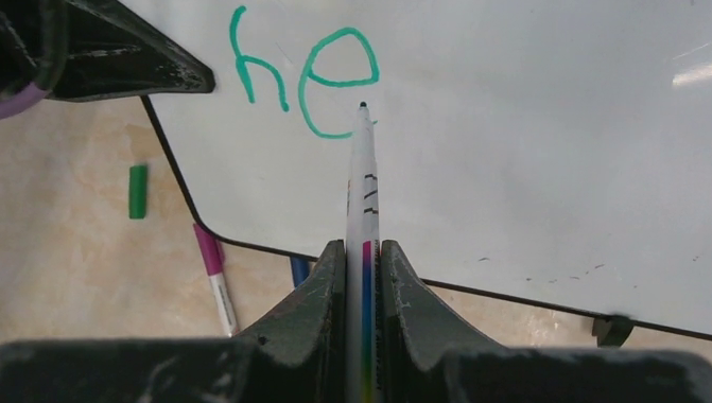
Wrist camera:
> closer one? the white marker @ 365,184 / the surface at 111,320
The white marker @ 365,184.
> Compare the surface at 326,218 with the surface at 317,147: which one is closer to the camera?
The surface at 317,147.
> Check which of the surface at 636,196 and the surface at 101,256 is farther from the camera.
The surface at 101,256.
